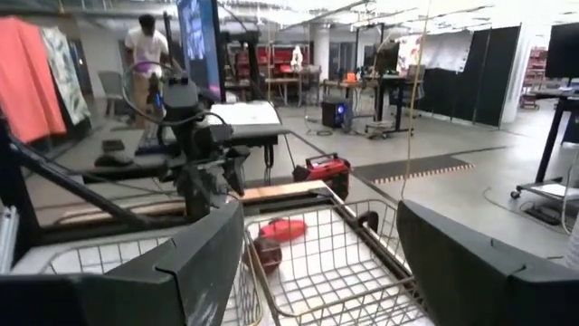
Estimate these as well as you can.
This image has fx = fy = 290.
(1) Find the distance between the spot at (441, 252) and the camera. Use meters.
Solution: Its depth is about 0.079 meters.
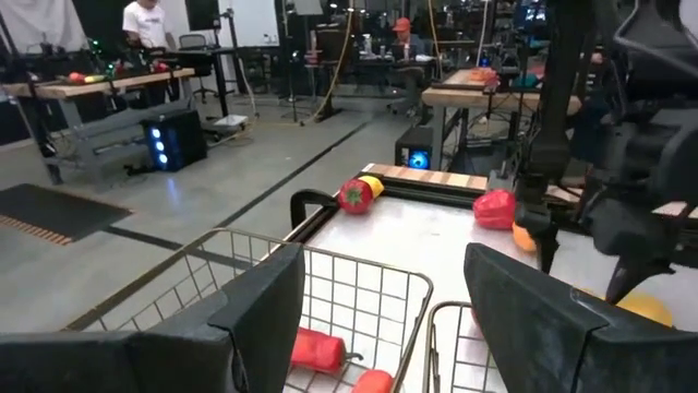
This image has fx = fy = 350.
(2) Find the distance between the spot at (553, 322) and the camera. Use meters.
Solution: Its depth is about 0.066 meters.
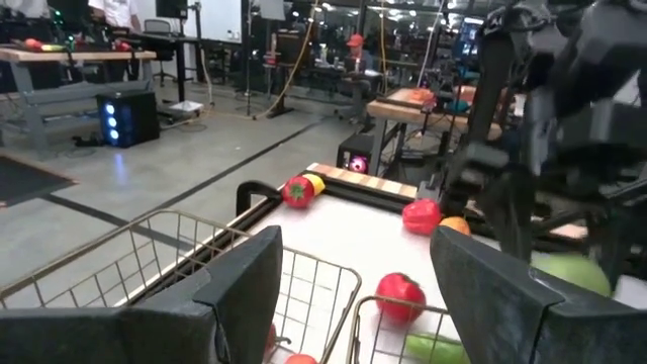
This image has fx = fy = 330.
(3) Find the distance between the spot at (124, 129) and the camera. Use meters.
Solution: Its depth is about 3.229 meters.
